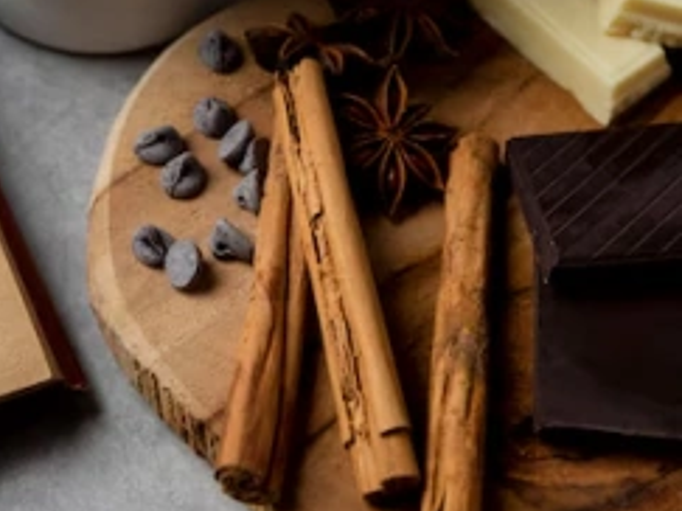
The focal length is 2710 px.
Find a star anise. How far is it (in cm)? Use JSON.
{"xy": [394, 144], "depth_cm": 49.5}
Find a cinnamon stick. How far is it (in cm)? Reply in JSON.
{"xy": [343, 296], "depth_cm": 47.1}
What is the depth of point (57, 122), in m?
0.529
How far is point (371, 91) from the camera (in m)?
0.512
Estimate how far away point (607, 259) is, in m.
0.461
